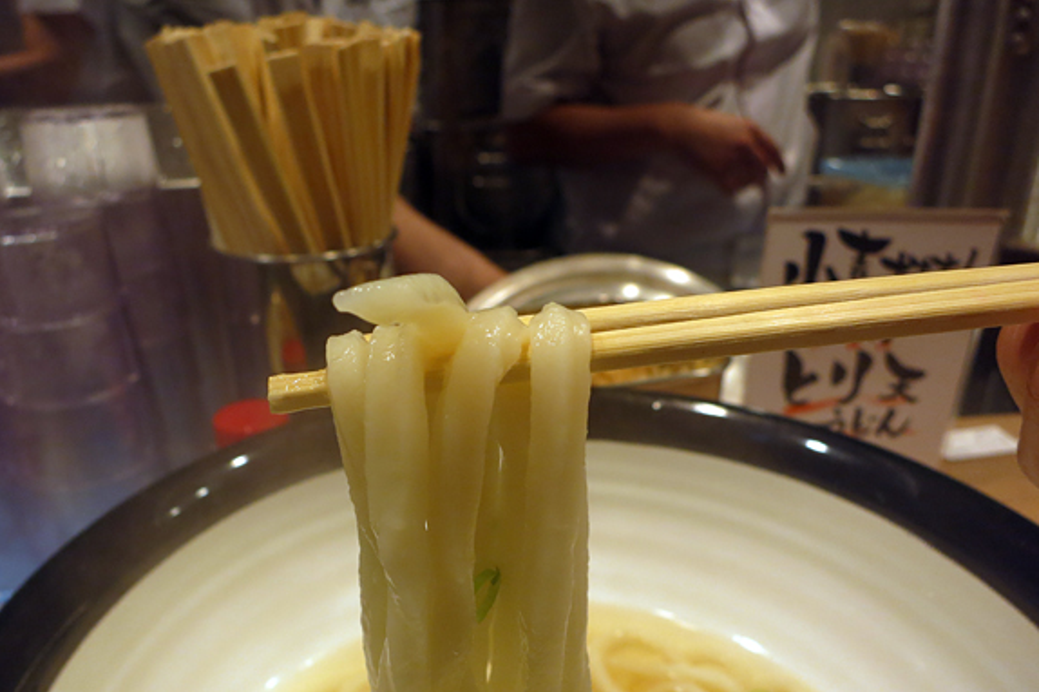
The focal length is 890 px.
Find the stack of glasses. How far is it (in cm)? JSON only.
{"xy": [133, 243], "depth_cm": 52.1}
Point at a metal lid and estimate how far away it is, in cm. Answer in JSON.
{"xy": [590, 283], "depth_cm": 62.0}
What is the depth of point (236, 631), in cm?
41.2
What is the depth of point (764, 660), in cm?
42.4
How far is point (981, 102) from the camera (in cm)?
49.1
